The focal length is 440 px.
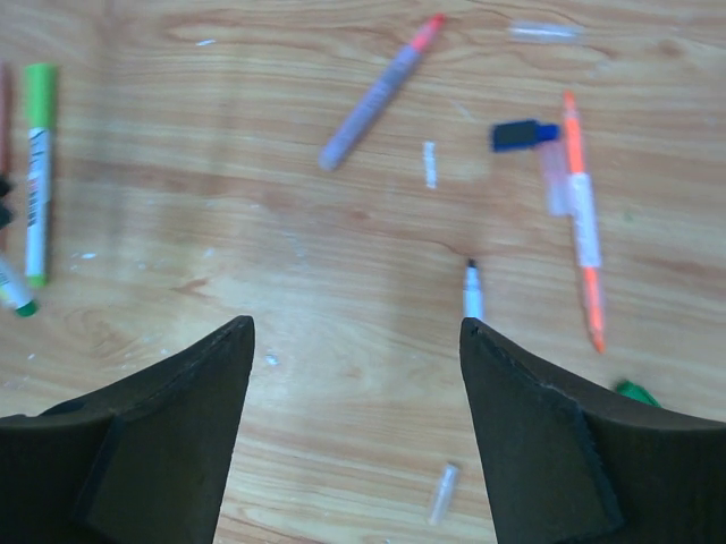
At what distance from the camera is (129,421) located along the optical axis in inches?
2.67

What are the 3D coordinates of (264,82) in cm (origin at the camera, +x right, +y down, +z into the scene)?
(-5.6, -11.1, 26.1)

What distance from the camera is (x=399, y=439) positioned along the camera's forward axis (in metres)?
0.249

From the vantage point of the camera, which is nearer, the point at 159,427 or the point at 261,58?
the point at 159,427

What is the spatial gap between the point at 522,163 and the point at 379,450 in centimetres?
17.9

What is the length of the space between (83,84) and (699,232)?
37.0cm

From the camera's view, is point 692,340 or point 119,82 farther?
point 119,82

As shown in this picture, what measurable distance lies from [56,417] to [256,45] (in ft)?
0.821

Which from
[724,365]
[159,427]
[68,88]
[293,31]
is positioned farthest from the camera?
[68,88]

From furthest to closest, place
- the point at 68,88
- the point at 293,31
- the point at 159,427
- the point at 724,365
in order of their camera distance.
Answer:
the point at 68,88 → the point at 293,31 → the point at 724,365 → the point at 159,427

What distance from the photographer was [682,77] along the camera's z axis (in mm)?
226

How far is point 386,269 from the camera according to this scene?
0.821 feet

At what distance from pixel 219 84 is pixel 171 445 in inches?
9.37

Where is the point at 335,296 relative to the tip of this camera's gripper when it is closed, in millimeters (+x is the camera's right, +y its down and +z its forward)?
(-8, -4, 106)

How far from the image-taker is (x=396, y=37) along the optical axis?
0.816ft

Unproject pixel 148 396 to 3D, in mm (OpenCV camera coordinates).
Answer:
(-39, 24, 81)

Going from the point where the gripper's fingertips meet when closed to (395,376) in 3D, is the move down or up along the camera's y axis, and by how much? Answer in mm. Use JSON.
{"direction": "down", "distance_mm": 41}

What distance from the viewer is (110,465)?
62 mm

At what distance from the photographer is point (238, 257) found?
10.37 inches

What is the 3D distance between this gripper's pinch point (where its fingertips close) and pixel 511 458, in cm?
6.8

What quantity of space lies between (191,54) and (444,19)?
0.500 ft

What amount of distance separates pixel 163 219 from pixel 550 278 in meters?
0.229

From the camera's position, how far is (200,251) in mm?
267

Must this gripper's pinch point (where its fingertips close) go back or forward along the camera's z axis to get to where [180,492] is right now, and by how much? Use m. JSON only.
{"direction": "back", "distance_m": 0.061}

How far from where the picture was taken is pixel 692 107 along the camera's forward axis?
0.226 metres

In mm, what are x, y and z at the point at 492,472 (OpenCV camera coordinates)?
(34, 52, 113)
